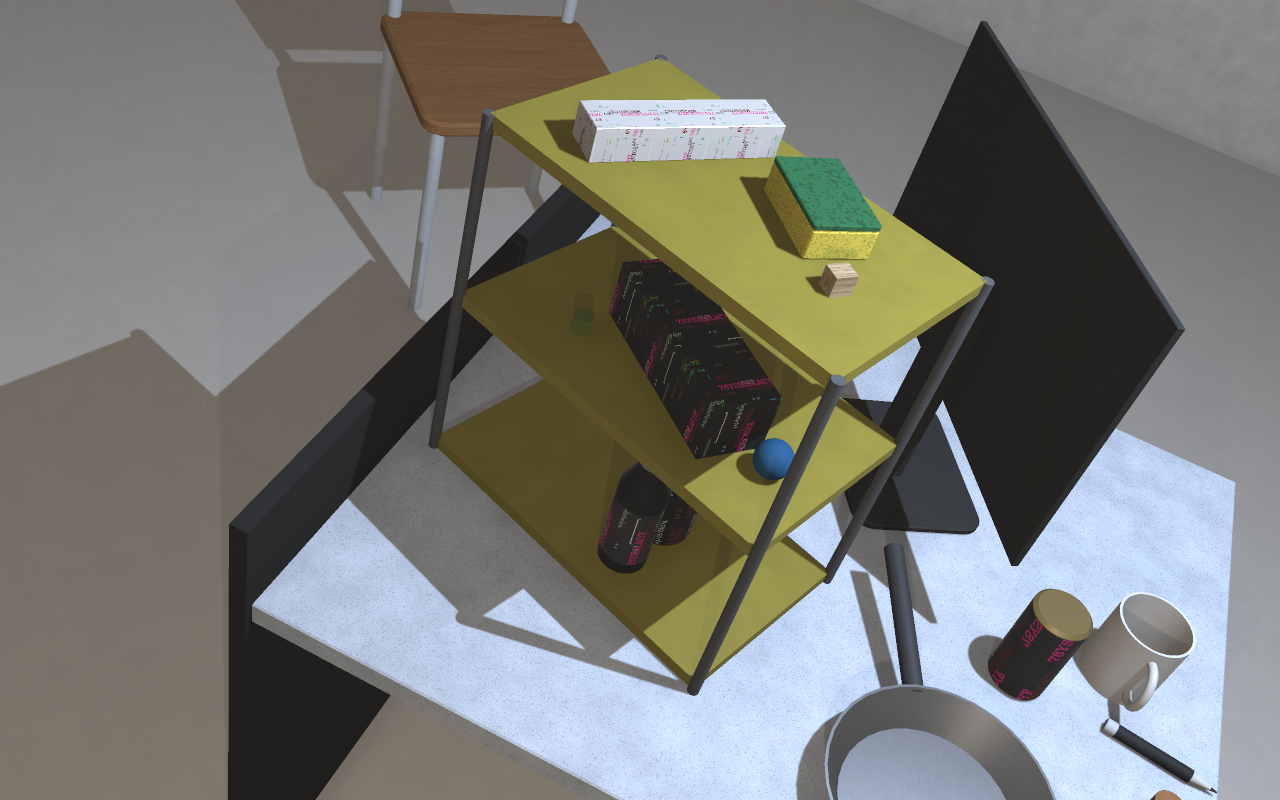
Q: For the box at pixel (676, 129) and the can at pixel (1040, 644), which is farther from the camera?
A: the can
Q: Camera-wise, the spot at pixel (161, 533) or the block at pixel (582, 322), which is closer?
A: the block at pixel (582, 322)
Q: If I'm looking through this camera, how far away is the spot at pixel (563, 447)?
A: roughly 1.44 m
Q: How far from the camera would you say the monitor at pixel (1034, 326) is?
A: roughly 1.28 m
